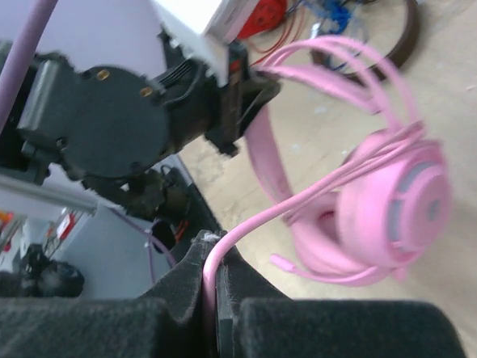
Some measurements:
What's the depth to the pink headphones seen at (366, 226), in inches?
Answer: It's about 9.5 in away.
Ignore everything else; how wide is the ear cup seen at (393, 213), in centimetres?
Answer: Roughly 8.6 cm.
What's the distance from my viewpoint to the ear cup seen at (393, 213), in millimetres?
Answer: About 236 mm.
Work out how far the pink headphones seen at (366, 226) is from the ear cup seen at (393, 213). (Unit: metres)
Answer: 0.019 m
